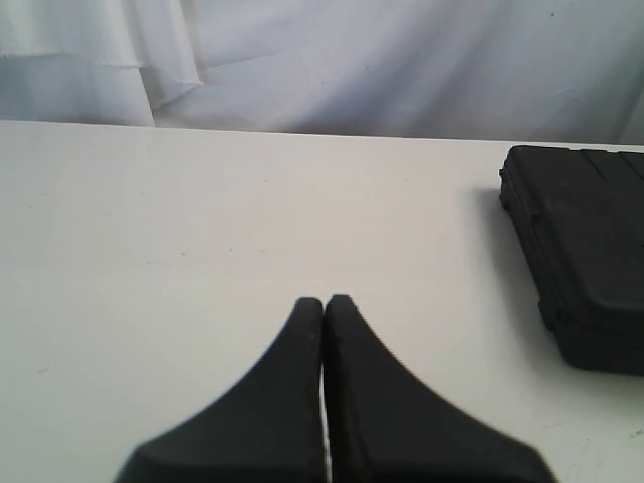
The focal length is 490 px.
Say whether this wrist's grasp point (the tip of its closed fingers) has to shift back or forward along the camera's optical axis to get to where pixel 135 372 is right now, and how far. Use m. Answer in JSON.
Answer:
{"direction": "forward", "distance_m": 0.220}

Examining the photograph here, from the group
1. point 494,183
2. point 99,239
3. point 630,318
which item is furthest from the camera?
point 494,183

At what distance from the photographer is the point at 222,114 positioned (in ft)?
2.736

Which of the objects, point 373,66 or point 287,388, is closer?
point 287,388

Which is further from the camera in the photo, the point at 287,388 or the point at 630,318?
the point at 630,318

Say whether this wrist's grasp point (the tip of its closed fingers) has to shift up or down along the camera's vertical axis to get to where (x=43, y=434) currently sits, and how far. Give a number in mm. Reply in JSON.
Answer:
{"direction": "down", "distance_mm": 97}

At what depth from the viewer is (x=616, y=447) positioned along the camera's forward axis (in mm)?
297

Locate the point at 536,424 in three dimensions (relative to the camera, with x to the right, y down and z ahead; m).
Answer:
(0.134, 0.127, 0.310)

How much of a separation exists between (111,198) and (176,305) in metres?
0.196

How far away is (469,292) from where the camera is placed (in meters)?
0.411

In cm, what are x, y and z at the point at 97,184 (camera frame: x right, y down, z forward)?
(-24.8, -3.8, 55.5)

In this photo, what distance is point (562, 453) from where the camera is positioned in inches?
11.59

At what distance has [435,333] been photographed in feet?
1.221

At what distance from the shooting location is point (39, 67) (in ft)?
2.513

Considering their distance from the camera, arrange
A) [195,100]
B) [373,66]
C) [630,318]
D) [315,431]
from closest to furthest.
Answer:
[315,431] < [630,318] < [373,66] < [195,100]

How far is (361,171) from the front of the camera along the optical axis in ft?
1.930

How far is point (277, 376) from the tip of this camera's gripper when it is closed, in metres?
0.042

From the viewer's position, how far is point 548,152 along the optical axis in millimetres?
498

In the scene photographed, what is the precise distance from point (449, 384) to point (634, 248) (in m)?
0.171

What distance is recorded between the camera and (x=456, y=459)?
54 millimetres

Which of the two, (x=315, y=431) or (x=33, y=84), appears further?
(x=33, y=84)

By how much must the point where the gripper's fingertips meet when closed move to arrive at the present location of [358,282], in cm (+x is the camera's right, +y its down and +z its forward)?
(3.1, 2.2, 30.0)

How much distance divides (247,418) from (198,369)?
0.296 m

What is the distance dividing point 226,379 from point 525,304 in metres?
0.239

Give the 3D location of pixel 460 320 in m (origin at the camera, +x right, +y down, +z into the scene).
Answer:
(0.108, 0.078, 0.383)

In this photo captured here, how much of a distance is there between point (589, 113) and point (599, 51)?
0.308 feet

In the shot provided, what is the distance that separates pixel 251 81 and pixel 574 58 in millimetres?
493
